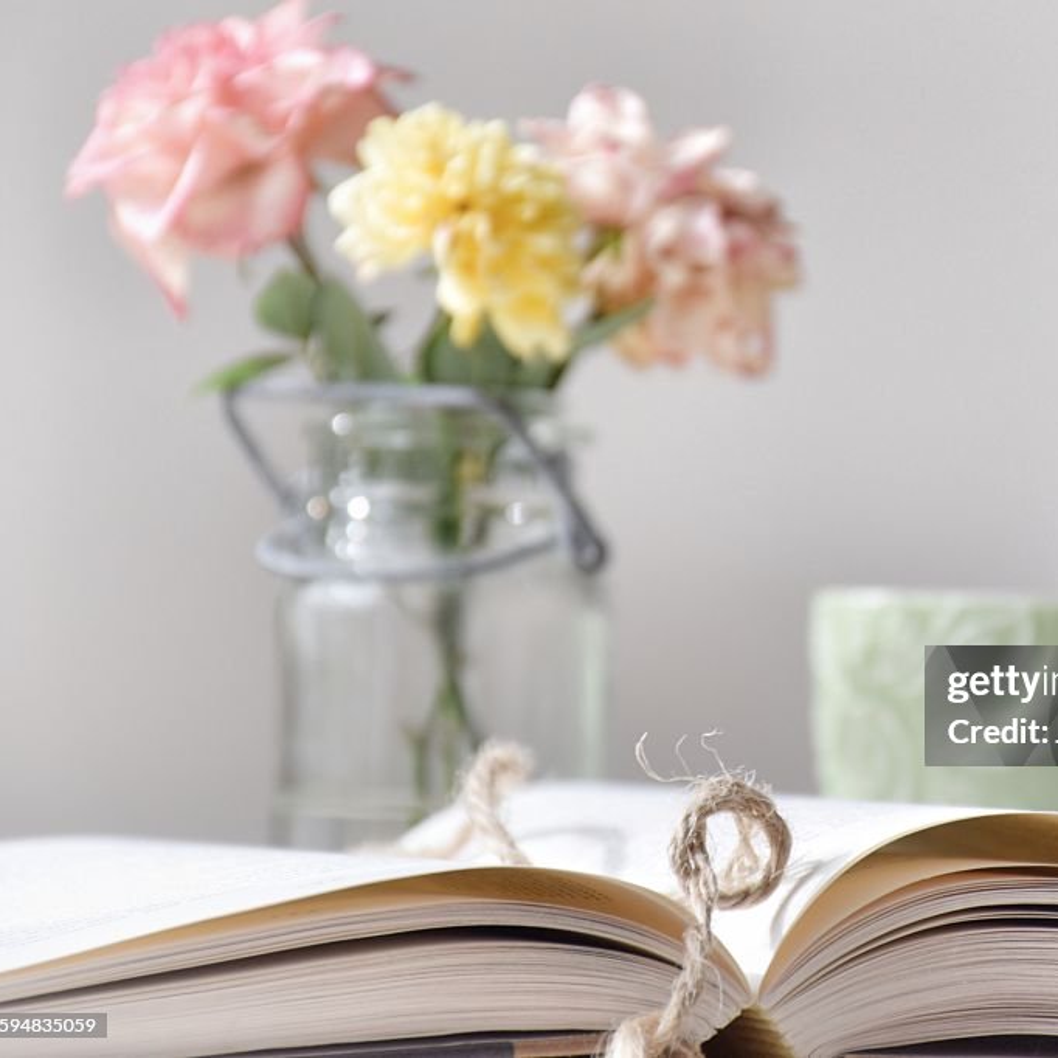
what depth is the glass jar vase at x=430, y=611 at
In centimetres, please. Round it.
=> 47 cm
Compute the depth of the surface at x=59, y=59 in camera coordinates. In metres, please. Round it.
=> 0.58 m
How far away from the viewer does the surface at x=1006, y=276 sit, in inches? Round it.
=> 24 in
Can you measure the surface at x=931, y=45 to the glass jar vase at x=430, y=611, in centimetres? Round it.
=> 22 cm
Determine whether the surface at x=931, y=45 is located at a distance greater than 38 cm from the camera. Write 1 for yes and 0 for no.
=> 1
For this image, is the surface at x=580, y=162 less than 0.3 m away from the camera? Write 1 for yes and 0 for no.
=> 0
